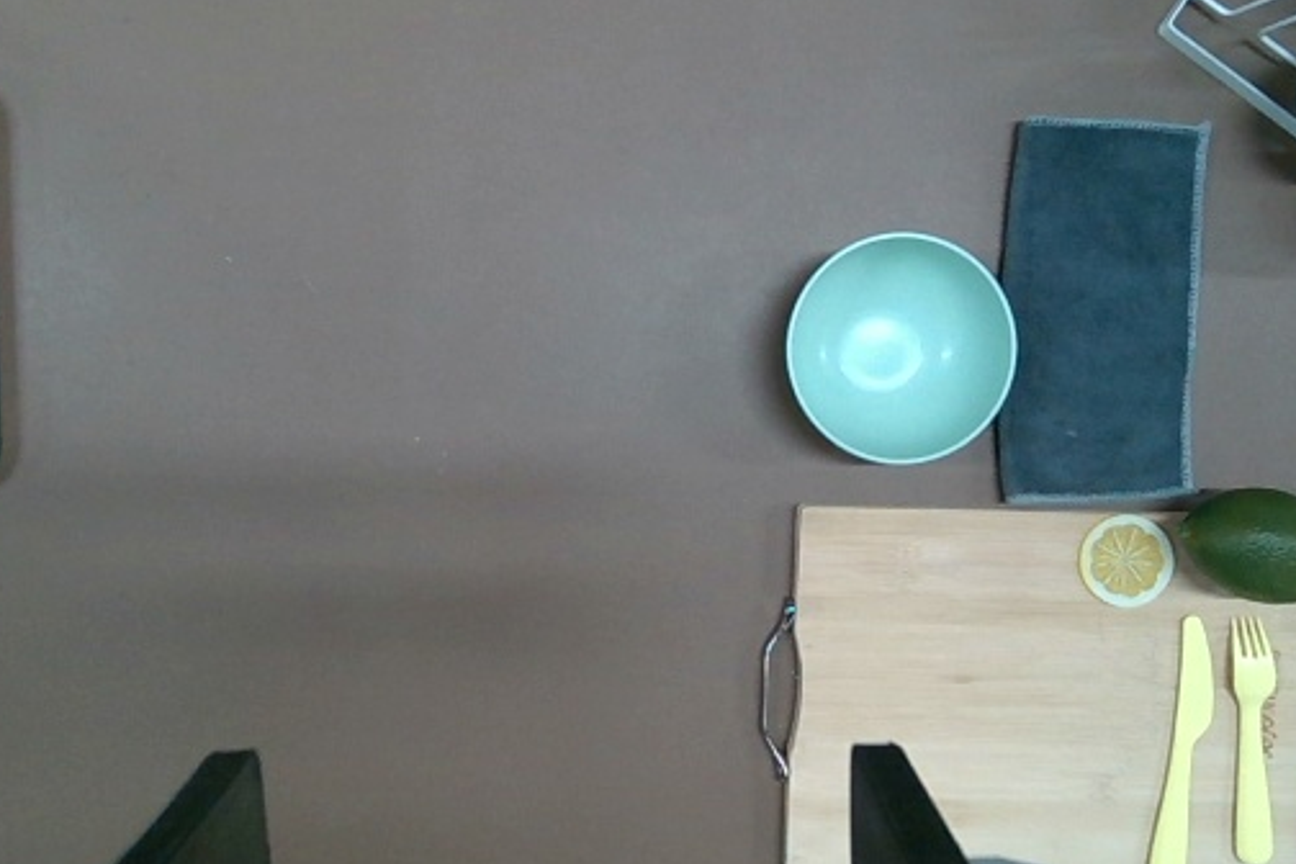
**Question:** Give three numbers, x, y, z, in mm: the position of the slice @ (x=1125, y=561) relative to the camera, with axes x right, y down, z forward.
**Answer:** (310, 101, 614)

